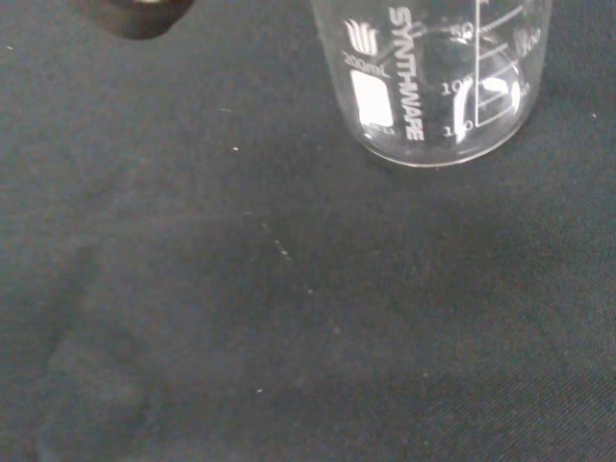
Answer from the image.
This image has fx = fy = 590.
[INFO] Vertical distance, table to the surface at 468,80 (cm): 3
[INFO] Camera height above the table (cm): 15
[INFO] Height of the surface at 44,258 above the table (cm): 0
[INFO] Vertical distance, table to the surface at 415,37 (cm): 5
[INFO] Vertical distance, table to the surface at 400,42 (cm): 5
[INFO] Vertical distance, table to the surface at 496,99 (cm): 2
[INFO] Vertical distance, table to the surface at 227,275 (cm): 0
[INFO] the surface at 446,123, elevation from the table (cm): 2
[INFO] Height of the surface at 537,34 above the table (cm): 3
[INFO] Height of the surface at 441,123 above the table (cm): 2
